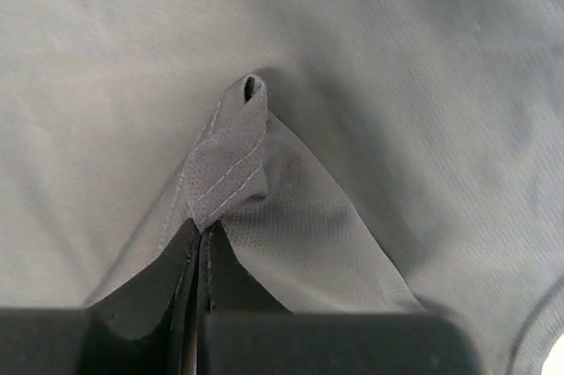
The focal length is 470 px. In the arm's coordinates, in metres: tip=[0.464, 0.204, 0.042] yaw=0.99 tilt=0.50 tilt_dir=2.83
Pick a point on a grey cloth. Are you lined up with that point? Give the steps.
Grey cloth: at (47, 38)
Where the gripper would land: (216, 196)
Offset right in the picture ≈ -0.058 m
Offset up in the picture ≈ 0.055 m
Picture right, in the arm's axes = (cos(yaw), sin(yaw)) = (cos(0.99), sin(0.99)) = (0.549, 0.836)
Picture up, in the arm's axes = (-sin(yaw), cos(yaw)) = (-0.836, 0.549)
Move = offset right · picture right + offset up · picture up = -0.058 · (0.549, 0.836) + 0.055 · (-0.836, 0.549) = (-0.078, -0.018) m
Goal = tip + move = (0.464, 0.204) + (-0.078, -0.018) = (0.386, 0.186) m
Length of the move = √((-0.078)² + (-0.018)²) = 0.080 m
Lined up (within 0.02 m)? 0.080 ≥ 0.02, so no
